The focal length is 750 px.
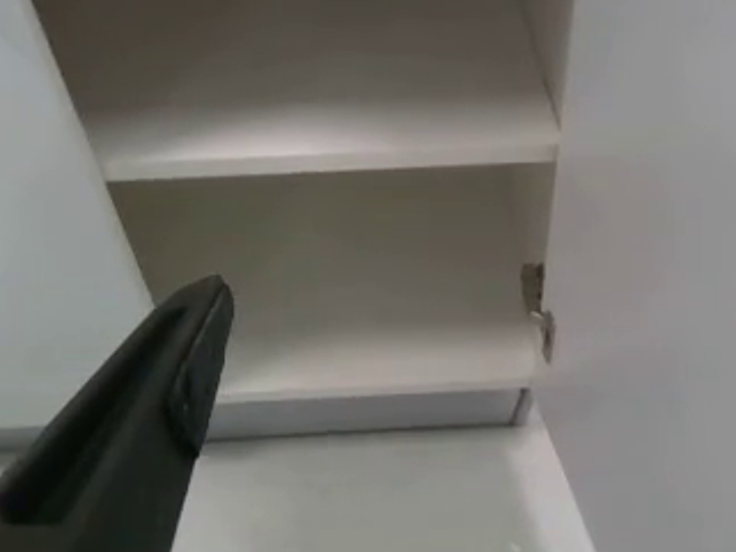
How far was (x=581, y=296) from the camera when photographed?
1.910 ft

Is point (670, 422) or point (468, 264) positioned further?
point (468, 264)

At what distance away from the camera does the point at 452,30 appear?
0.735 metres

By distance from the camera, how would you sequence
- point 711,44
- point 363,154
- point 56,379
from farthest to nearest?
point 56,379 → point 363,154 → point 711,44

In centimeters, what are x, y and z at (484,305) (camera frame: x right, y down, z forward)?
(12.8, 3.3, 81.1)

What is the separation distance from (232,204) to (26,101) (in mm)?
406

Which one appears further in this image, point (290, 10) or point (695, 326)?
point (290, 10)

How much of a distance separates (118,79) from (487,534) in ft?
1.844

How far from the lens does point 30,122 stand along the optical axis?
576 mm

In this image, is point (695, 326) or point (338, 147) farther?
point (338, 147)

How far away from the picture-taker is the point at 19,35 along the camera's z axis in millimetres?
531

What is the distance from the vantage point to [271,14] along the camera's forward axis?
0.790 meters

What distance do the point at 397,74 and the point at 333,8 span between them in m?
0.151

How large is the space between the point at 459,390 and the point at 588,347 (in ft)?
0.692

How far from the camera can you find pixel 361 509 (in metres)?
0.789

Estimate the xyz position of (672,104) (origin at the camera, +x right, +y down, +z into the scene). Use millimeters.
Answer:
(161, -91, 387)

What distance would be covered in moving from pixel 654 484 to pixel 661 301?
134 mm

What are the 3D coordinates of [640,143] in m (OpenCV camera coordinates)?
(0.161, -0.079, 0.433)

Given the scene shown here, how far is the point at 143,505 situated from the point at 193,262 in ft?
2.709

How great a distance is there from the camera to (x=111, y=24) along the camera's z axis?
31.53 inches

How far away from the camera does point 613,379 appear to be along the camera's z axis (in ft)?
1.741

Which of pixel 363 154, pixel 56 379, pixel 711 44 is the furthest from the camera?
pixel 56 379

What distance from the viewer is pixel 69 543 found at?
0.241ft
